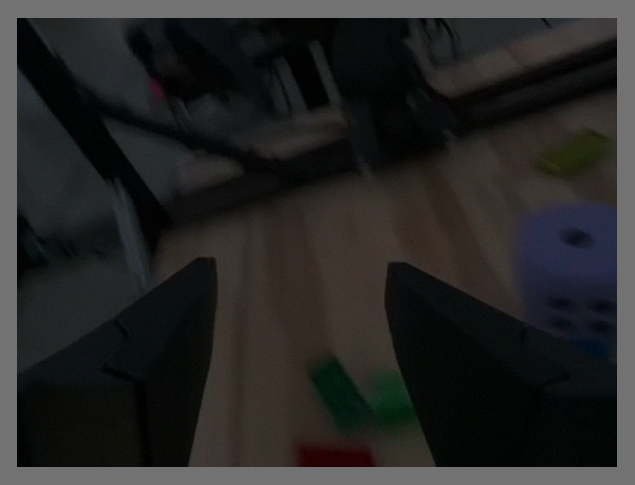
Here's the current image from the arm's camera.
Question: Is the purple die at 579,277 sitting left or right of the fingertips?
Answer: Right

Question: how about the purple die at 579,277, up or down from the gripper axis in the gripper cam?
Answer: Down

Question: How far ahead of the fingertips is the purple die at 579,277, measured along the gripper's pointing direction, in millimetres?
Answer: ~203 millimeters

